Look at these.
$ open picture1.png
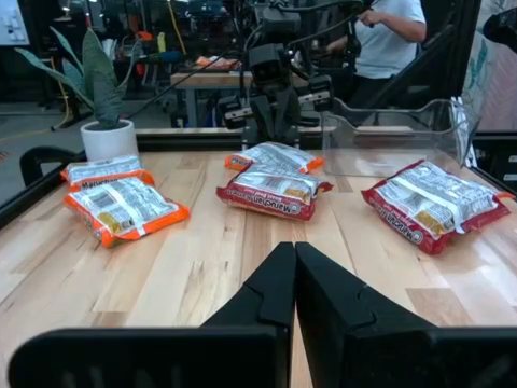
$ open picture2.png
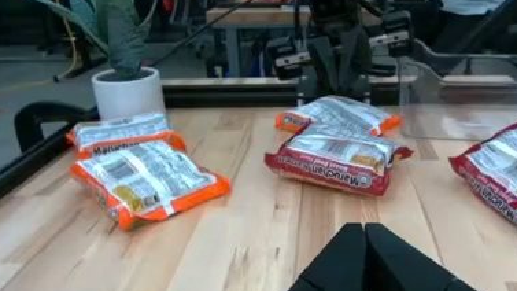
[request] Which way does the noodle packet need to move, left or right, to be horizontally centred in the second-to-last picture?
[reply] right
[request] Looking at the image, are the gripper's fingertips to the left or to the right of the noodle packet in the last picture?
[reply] right
